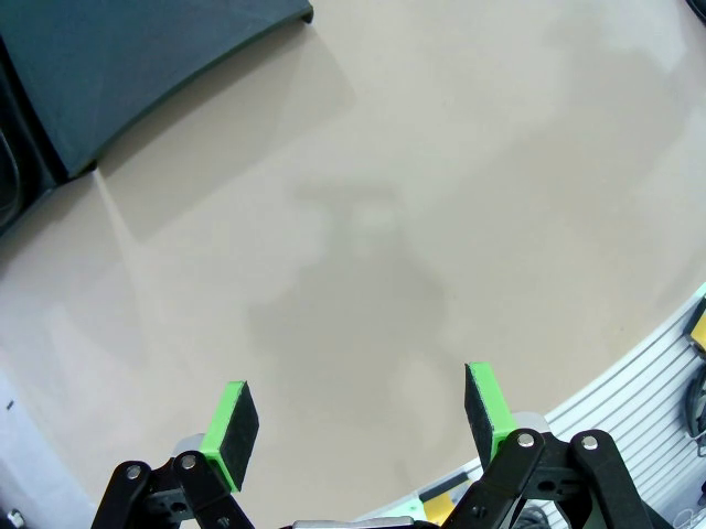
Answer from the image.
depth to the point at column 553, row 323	12.8 inches.
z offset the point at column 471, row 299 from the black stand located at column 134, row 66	3.7 inches.
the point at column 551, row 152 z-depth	12.0 inches.
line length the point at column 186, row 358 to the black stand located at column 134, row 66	9.4 inches.
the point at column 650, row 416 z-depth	19.2 inches.
